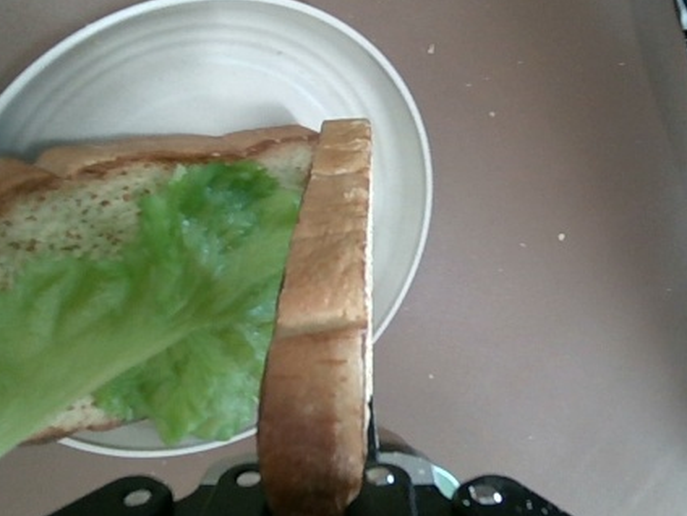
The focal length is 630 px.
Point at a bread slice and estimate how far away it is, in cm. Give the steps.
Location: (315, 404)
Edge pixels: (272, 341), (371, 348)
Size in pixels = √((371 − 272)² + (348 − 341)²) = 99 px
Real size ≈ 1.8 cm
Distance = focal length × real size ÷ size in pixels = 630 × 1.8 ÷ 99 = 11.5 cm
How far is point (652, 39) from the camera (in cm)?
40.0
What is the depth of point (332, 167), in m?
0.167
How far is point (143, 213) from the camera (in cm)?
21.3
